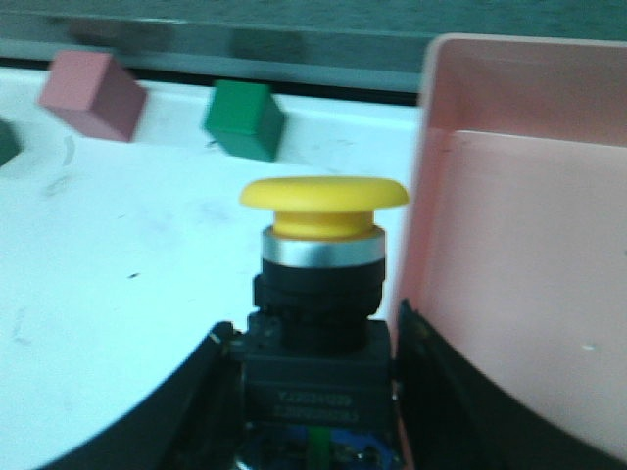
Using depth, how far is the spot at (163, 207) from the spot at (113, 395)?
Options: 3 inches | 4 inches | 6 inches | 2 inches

6 inches

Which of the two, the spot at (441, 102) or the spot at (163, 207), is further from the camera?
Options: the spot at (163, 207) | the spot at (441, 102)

the spot at (163, 207)

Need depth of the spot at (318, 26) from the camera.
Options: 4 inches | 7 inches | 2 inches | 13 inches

13 inches

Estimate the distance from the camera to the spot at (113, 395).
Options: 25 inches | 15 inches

15 inches

